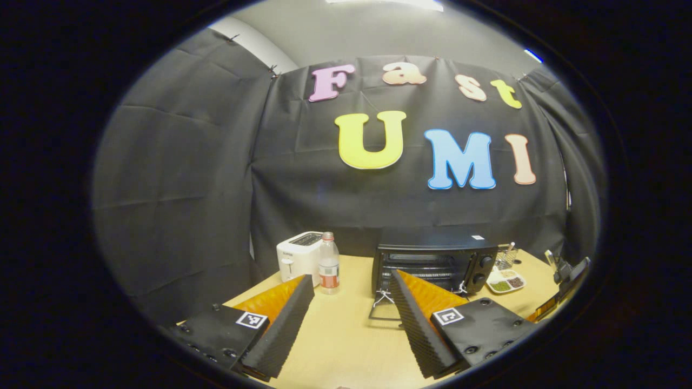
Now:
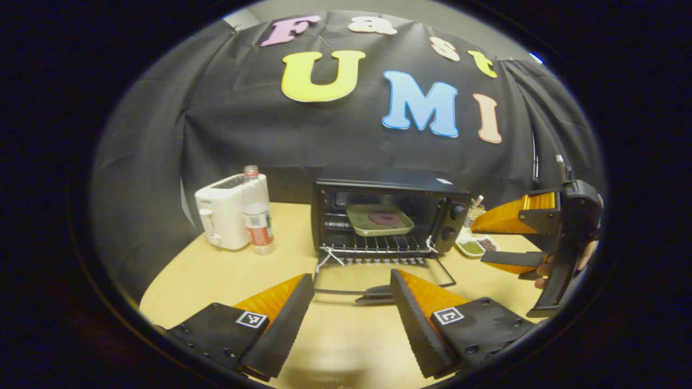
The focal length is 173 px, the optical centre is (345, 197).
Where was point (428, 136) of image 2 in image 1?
[469, 191]
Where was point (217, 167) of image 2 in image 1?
[285, 221]
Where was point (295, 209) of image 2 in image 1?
[355, 260]
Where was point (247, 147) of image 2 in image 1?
[313, 207]
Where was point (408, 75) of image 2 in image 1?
[446, 132]
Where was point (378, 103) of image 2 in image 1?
[423, 165]
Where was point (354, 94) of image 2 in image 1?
[402, 158]
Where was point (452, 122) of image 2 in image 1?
[489, 174]
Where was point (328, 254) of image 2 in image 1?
[383, 295]
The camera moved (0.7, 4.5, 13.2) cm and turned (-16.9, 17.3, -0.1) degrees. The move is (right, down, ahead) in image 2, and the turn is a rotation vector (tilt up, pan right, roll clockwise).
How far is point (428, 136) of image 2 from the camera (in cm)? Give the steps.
Same point in image 1: (469, 191)
Lens distortion: too large to triangulate
Estimated depth ≈ 61.5 cm
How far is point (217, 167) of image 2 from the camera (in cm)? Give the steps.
Same point in image 1: (285, 221)
Lens distortion: too large to triangulate
Estimated depth ≈ 61.8 cm
